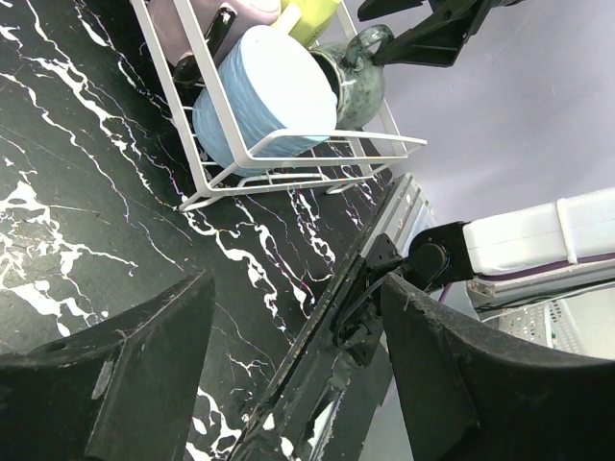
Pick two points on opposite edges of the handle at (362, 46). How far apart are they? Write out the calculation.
Physical span: about 5.1 cm
Endpoints: (344, 61), (388, 27)
Span in the image = sqrt((388 - 344)^2 + (61 - 27)^2) = 56 px
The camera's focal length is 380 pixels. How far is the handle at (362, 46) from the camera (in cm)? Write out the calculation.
Depth = focal length * physical span / span in the image = 380 * 5.1 / 56 = 34.6 cm
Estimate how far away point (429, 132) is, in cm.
63.6
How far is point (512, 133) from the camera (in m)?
0.583
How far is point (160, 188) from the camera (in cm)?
33.0
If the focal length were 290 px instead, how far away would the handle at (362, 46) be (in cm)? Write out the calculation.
Depth = focal length * physical span / span in the image = 290 * 5.1 / 56 = 26.4 cm
